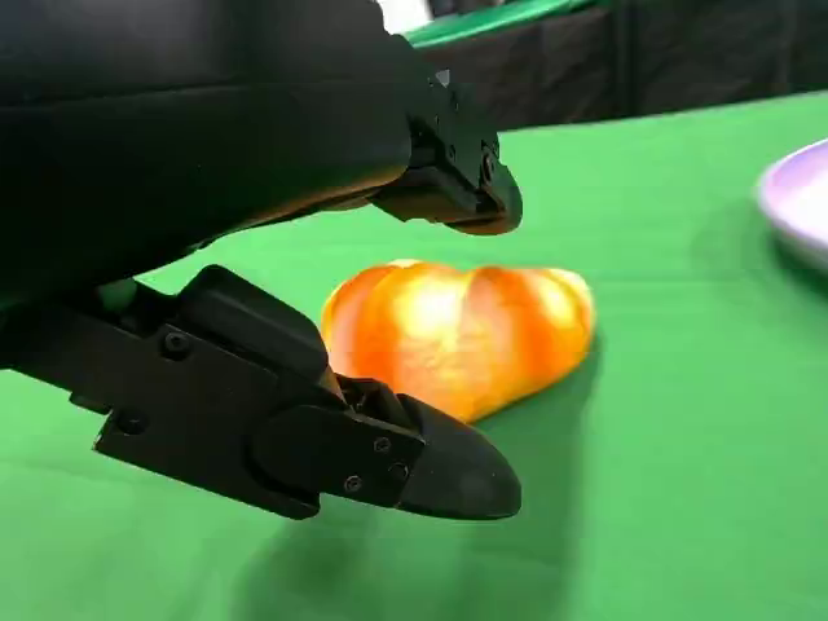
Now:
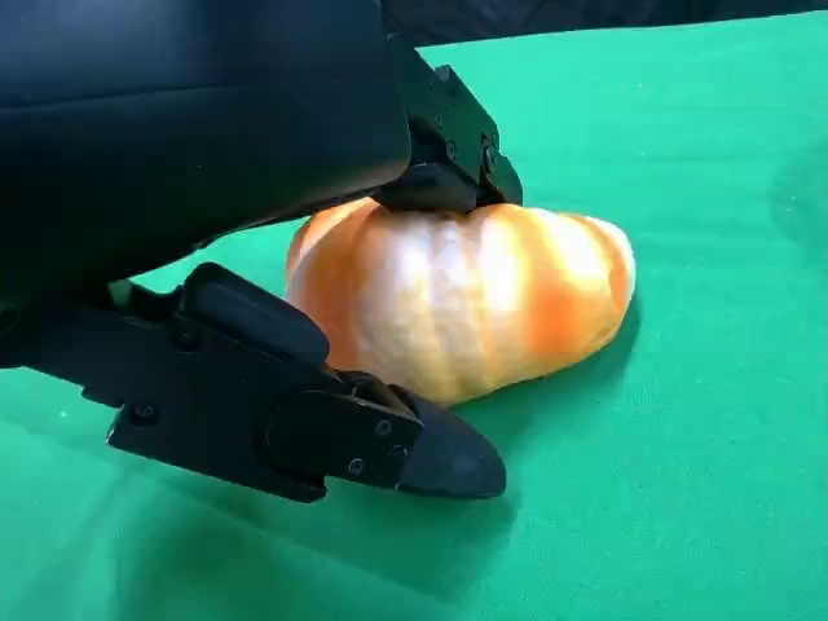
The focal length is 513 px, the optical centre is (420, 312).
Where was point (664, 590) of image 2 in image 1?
[638, 533]
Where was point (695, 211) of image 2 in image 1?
[634, 267]
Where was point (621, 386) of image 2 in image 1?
[592, 399]
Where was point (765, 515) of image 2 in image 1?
[704, 475]
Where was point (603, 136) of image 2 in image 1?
[556, 213]
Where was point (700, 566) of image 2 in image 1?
[662, 513]
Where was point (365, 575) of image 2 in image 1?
[412, 554]
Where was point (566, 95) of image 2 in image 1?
[521, 181]
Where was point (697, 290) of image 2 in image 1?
[642, 325]
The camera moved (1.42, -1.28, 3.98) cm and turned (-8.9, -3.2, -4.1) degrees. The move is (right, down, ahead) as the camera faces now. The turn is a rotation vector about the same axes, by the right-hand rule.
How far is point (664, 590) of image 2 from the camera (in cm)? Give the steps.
In image 1: (638, 533)
Lens distortion: small
Corrected for the turn = (638, 533) rotated by (8.9, 3.2, 4.1) degrees = (646, 463)
Parallax in y = 463 - 590 = -127 px
Pixels from centre = 463 - 312 = 151 px
Depth = (focal length · move down - pixels from centre · move ahead) / parallax = (513 · (-1.28) - 151 · 3.98) / (-127) = (-656.64 - 600.98) / (-127) = -1257.62 / (-127) = 9.9 cm
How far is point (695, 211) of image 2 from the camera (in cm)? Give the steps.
In image 1: (634, 267)
Lens distortion: small
Corrected for the turn = (634, 267) rotated by (8.9, 3.2, 4.1) degrees = (680, 200)
Parallax in x = 680 - 695 = -15 px
Pixels from centre = 680 - 420 = 260 px
Depth = (focal length · move right - pixels from centre · move ahead) / parallax = (513 · 1.42 - 260 · 3.98) / (-15) = (728.46 - 1034.8) / (-15) = -306.34 / (-15) = 20.4 cm
